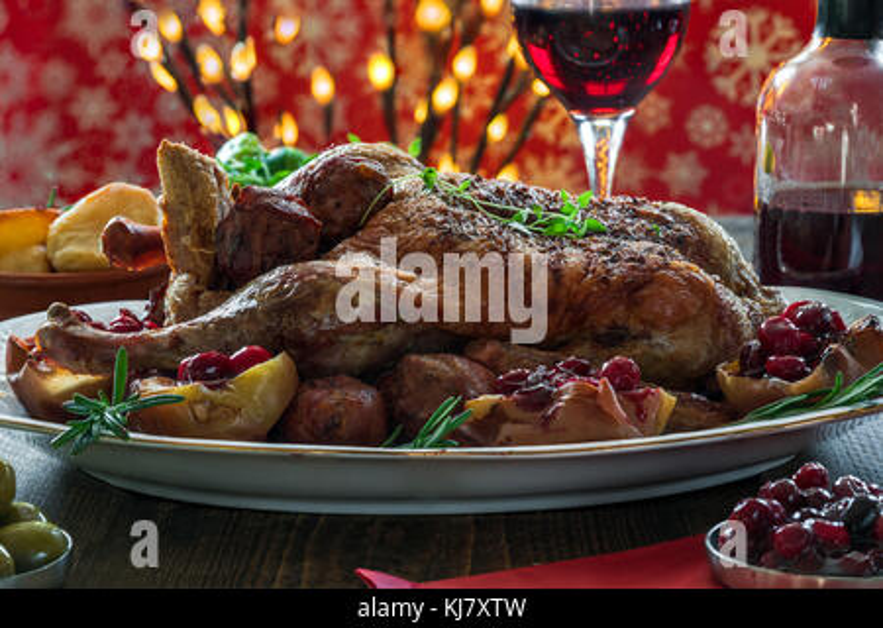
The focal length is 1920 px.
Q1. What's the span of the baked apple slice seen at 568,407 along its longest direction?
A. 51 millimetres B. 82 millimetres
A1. B. 82 millimetres

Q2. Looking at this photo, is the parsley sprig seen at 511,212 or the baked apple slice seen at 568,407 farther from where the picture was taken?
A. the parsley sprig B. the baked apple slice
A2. A. the parsley sprig

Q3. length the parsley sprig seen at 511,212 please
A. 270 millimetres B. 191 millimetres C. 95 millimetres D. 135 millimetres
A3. C. 95 millimetres

